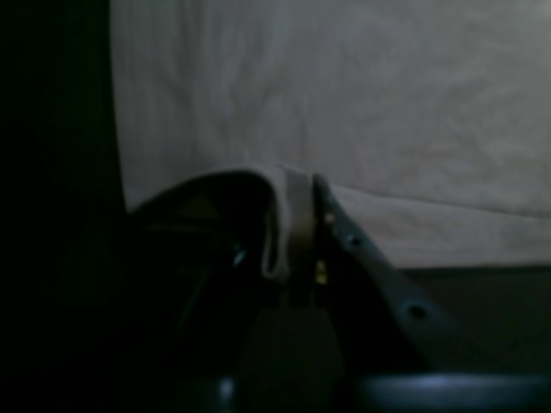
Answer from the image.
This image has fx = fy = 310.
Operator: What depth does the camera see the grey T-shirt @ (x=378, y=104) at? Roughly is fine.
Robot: About 213 mm
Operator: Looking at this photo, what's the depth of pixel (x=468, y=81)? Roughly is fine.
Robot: About 251 mm
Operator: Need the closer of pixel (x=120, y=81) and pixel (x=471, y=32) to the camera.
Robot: Pixel (x=120, y=81)
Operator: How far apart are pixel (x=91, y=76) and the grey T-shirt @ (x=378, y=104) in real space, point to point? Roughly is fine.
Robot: About 170 mm
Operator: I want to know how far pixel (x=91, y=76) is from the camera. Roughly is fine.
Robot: About 151 mm
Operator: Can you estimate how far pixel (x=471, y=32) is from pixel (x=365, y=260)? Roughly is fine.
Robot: About 286 mm
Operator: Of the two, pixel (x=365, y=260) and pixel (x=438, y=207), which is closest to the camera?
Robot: Pixel (x=365, y=260)
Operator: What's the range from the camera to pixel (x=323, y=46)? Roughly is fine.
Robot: About 201 mm
